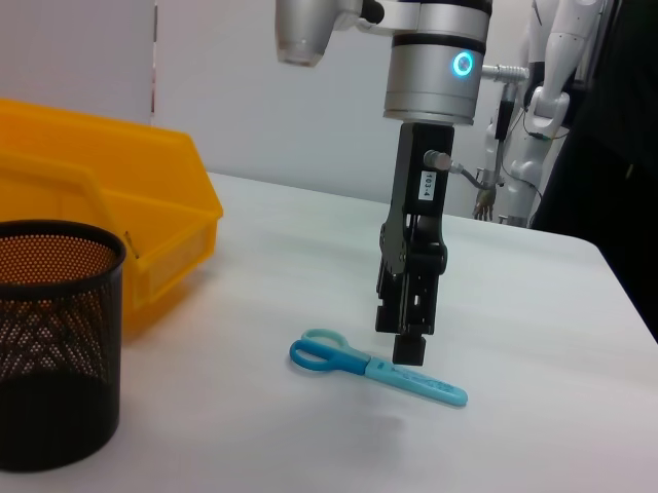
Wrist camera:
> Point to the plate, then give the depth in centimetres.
No plate in this image.
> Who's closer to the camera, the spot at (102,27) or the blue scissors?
blue scissors
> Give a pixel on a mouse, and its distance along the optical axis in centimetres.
No mouse in this image.
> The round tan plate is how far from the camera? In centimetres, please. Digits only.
Can't see any round tan plate.
